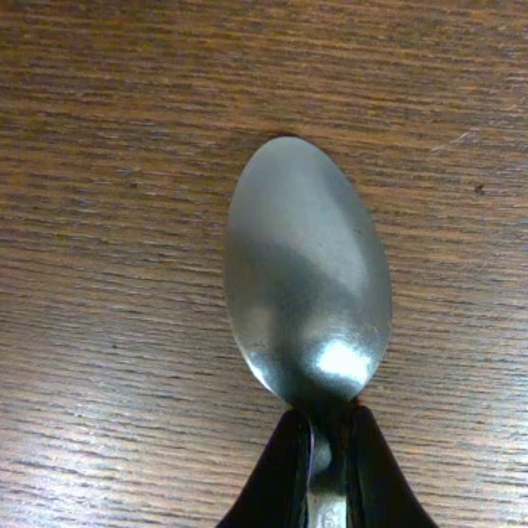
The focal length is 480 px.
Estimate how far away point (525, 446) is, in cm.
9.9
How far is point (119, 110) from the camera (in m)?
0.081
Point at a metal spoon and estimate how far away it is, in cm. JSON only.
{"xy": [307, 276], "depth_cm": 8.5}
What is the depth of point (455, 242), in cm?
8.7
